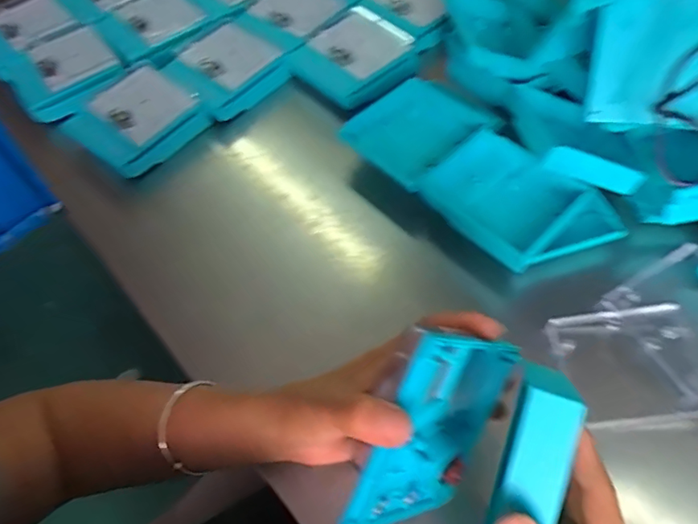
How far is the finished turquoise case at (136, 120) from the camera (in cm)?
54.3
